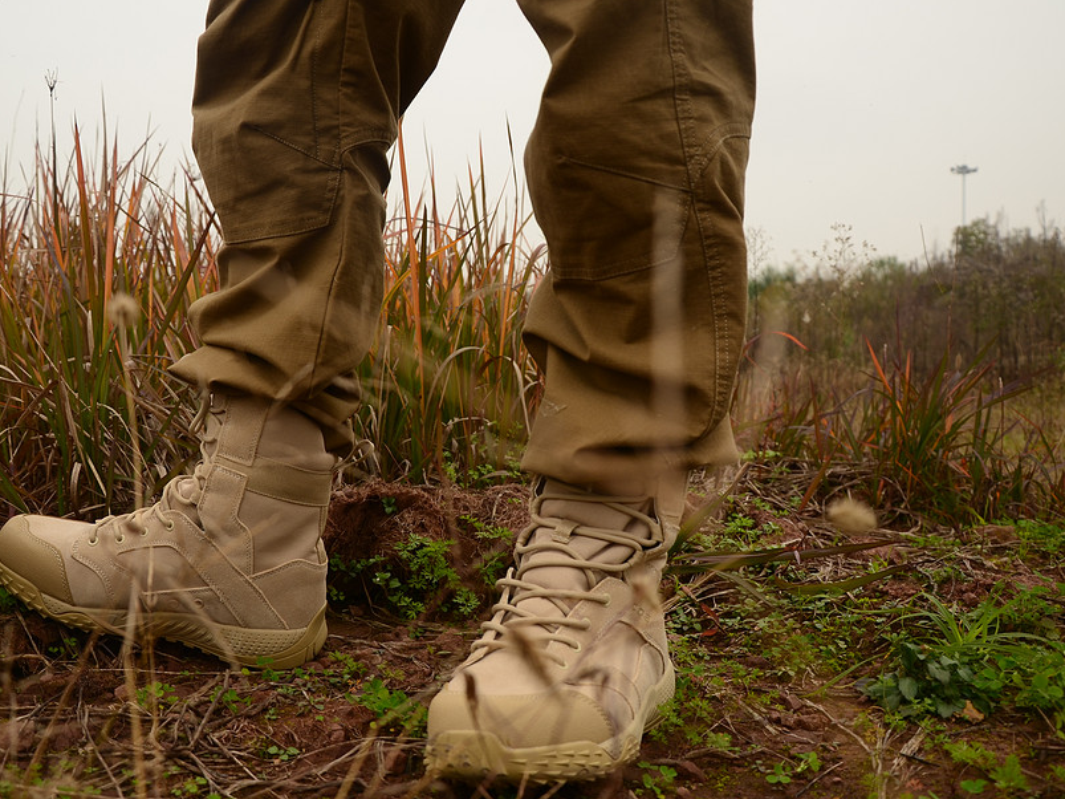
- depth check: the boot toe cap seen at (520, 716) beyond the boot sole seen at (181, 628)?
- No.
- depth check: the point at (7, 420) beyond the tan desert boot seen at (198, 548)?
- Yes.
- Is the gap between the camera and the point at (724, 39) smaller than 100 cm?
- Yes.
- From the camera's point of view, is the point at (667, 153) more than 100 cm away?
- No.
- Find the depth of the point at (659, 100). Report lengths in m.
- Approx. 0.707 m.
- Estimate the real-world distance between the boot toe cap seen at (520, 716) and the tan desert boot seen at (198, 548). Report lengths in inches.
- Approx. 12.5 in.
